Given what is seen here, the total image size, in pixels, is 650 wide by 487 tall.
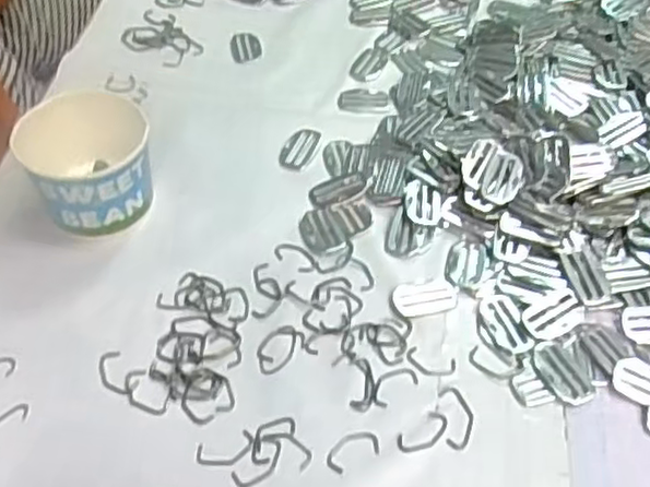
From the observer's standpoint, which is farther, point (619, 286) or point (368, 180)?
point (368, 180)

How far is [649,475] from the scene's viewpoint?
0.446 meters

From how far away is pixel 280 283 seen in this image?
0.539 metres

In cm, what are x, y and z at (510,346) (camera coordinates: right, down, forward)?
(12.6, 7.0, 50.4)

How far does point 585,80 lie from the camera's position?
26.26 inches

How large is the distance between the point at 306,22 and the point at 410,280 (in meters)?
0.339

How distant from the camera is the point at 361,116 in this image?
0.658 metres

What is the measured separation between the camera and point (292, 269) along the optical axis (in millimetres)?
548

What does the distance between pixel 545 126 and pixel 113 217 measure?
353 millimetres

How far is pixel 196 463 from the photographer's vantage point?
1.482 feet

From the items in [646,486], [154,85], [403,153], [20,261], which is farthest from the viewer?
[154,85]

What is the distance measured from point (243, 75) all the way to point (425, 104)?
175mm

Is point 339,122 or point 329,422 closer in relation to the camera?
point 329,422

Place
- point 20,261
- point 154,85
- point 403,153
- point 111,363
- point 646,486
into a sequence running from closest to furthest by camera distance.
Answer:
point 646,486 → point 111,363 → point 20,261 → point 403,153 → point 154,85

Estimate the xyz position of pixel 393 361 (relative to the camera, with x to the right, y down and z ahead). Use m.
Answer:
(0.046, 0.079, 0.496)

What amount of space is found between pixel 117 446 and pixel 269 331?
0.403 ft

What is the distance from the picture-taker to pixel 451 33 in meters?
0.738

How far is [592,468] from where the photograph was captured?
44.8cm

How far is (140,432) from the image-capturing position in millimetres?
464

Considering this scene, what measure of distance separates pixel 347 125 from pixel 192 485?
1.114ft

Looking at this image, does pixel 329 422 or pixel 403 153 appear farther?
pixel 403 153

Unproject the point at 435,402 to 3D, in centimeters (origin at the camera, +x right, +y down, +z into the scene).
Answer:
(7.1, 10.3, 47.8)

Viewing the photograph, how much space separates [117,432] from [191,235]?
6.40 inches
